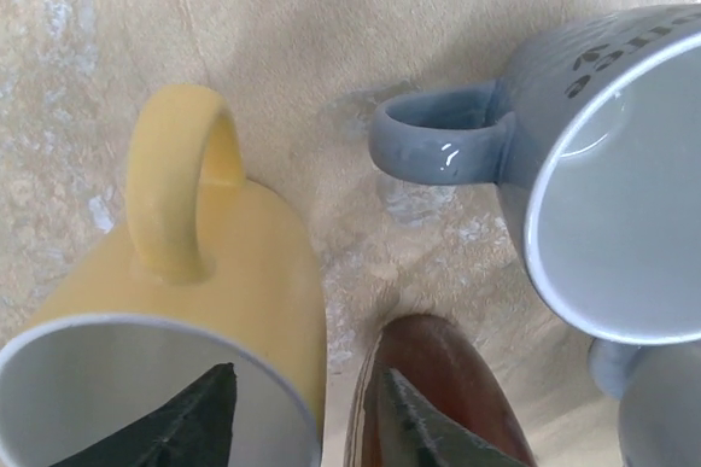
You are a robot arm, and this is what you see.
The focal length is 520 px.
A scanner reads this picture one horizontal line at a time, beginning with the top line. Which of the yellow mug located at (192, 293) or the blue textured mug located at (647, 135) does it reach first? The blue textured mug
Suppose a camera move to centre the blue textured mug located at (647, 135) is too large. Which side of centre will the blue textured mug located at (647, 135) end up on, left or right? Left
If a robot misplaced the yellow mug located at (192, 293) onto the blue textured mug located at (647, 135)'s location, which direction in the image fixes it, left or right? Left
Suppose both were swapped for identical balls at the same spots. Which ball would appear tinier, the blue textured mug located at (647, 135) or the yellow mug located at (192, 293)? The blue textured mug
